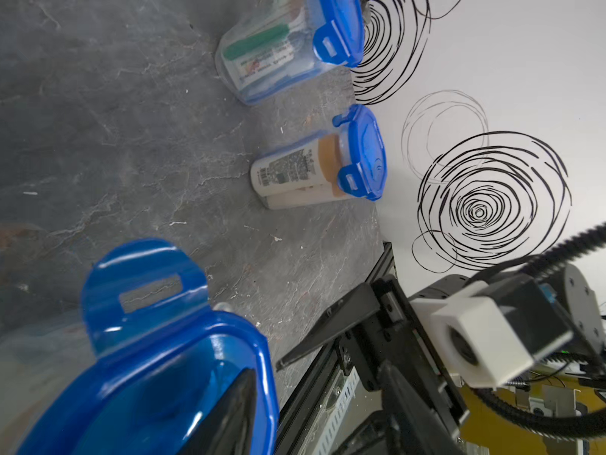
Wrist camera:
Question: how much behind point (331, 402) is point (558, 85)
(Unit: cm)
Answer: 6.9

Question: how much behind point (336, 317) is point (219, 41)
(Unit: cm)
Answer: 12.7

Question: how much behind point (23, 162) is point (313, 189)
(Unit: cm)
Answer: 11.1

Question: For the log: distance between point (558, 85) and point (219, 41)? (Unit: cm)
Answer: 62.6

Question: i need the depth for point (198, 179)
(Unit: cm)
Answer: 26.0

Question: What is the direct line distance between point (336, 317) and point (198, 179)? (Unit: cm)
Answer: 18.5

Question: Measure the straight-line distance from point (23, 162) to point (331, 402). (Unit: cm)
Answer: 44.2

